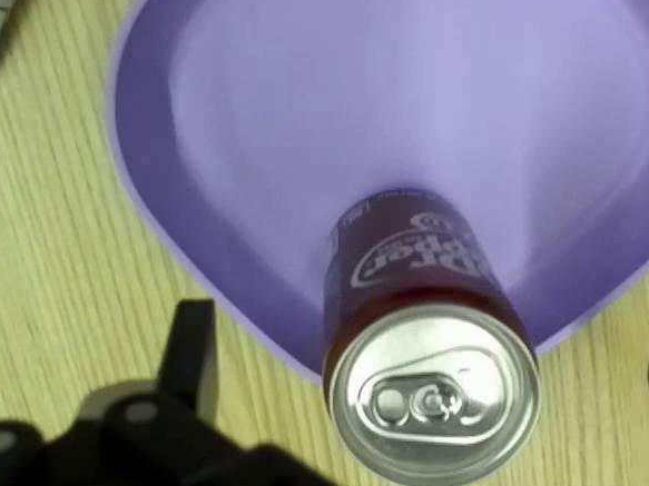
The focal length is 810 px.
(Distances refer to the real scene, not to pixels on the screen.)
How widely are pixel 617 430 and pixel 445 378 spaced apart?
16.0 cm

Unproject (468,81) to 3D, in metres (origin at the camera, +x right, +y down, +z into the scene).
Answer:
(0.050, -0.057, 0.290)

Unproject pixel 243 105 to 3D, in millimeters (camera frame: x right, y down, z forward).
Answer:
(-30, -50, 293)

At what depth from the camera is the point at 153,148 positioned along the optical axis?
0.938 ft

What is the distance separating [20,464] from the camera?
9.9 centimetres

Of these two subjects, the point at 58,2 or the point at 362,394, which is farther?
the point at 58,2

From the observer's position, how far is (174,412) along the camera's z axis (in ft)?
0.365

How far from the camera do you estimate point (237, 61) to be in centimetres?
28.8

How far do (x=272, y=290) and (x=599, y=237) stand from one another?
4.80 inches

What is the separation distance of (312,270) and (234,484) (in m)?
0.224

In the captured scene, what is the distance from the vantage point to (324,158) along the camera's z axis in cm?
29.8

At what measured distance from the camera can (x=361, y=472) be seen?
34.2cm

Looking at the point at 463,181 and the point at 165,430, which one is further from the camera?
the point at 463,181

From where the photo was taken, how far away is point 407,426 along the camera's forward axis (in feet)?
0.695

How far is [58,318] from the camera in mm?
321

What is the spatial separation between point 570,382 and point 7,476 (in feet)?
0.890

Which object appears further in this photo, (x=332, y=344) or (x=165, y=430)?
(x=332, y=344)

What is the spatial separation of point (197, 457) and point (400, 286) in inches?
4.76

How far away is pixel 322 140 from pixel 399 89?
0.033 metres

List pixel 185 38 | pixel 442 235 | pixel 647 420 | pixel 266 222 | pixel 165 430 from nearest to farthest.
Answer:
1. pixel 165 430
2. pixel 442 235
3. pixel 185 38
4. pixel 266 222
5. pixel 647 420

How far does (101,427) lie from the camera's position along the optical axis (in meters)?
0.109

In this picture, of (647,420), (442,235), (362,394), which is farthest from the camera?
(647,420)

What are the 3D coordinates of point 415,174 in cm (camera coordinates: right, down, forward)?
(3.3, -2.5, 30.0)
